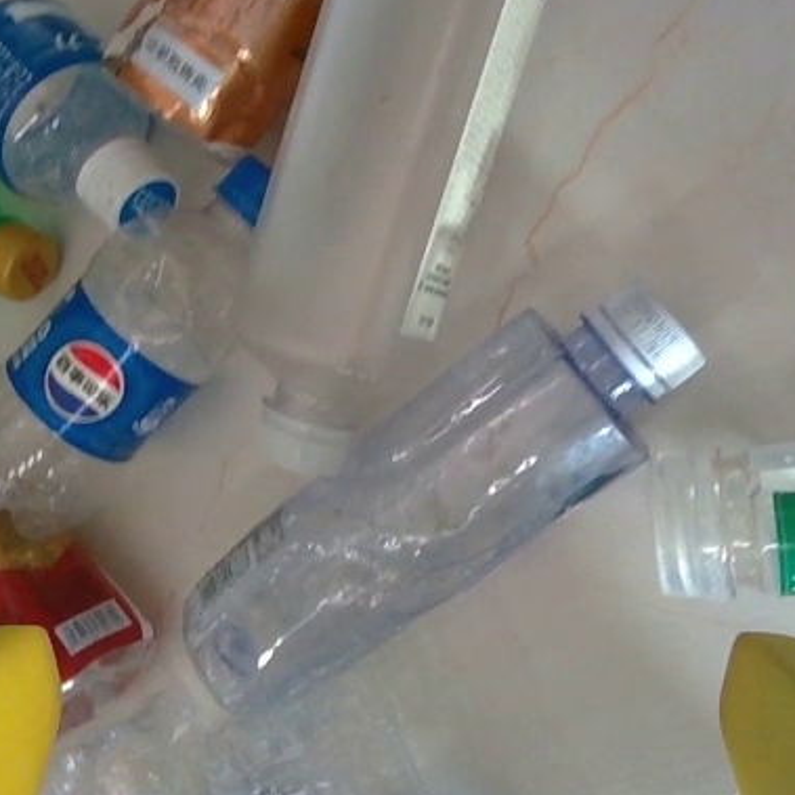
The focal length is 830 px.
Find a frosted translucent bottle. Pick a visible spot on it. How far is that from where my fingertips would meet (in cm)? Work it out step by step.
Where the fingertips would meet: pixel (391, 672), depth ~ 9.4 cm
Frosted translucent bottle: pixel (521, 431), depth ~ 22.2 cm
Ahead = object depth - fingertip depth = 22.2 - 9.4 = 12.8 cm
Right of the fingertips ~ 3.7 cm
Down from the fingertips ~ -1.9 cm
Straight-line distance = sqrt(ahead**2 + right**2 + down**2) = sqrt(12.8**2 + 3.7**2 + (-1.9)**2) = 13.5 cm
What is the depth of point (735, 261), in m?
0.25
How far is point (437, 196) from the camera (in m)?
0.23
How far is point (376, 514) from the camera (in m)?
0.24
